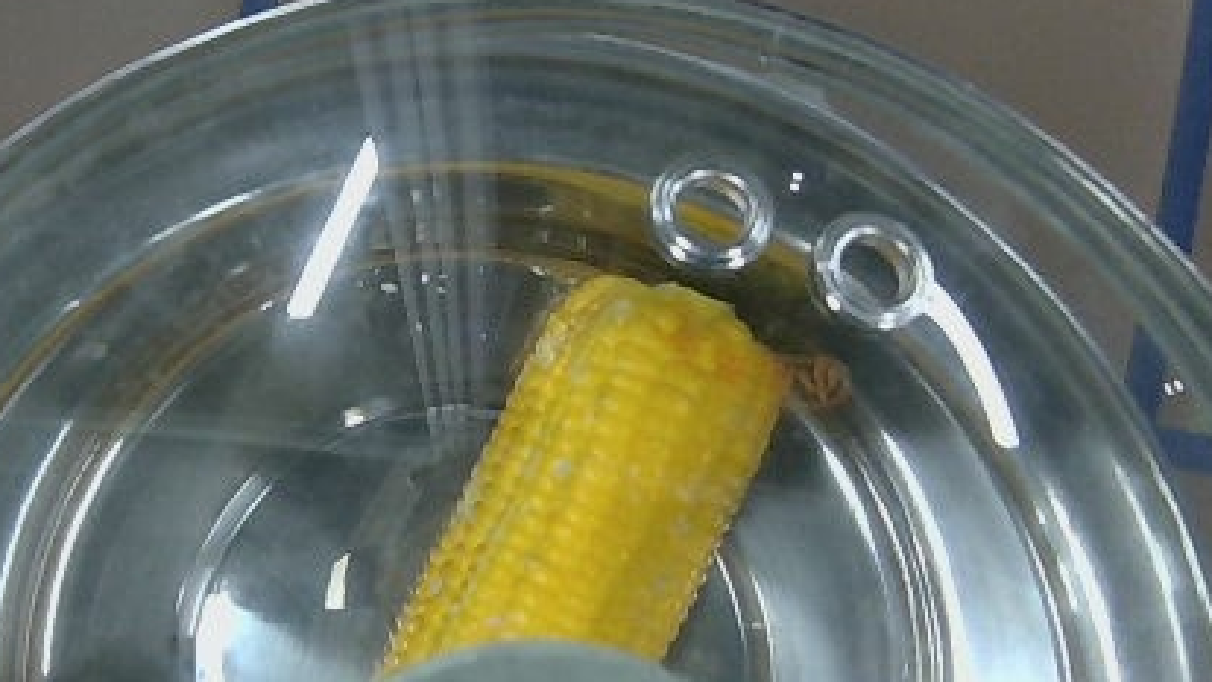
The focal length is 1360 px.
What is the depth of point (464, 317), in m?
0.271
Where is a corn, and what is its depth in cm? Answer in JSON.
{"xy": [619, 472], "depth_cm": 25.0}
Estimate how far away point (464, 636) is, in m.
0.255
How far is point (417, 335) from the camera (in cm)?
27.6
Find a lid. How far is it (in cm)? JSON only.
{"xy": [48, 648], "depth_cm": 26.0}
